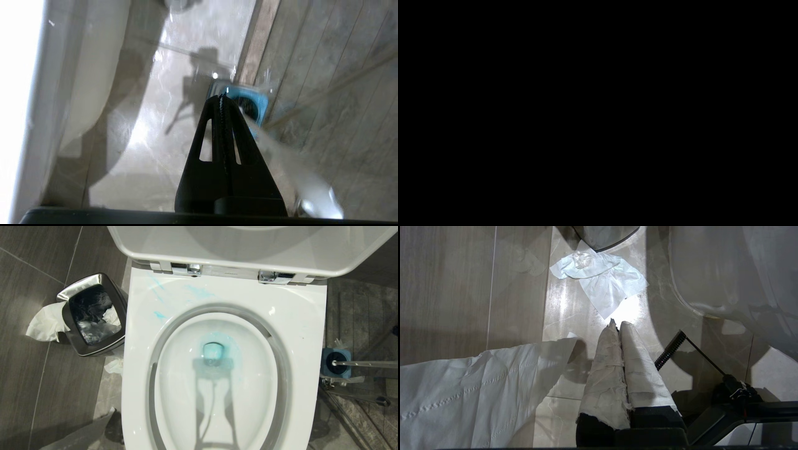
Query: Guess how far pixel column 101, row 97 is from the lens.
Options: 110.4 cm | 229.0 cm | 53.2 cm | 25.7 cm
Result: 53.2 cm
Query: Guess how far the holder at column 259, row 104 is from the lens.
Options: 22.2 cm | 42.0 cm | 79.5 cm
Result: 42.0 cm
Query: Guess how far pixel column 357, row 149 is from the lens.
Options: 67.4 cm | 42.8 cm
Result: 67.4 cm
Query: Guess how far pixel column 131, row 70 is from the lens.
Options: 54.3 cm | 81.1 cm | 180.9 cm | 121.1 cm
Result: 54.3 cm
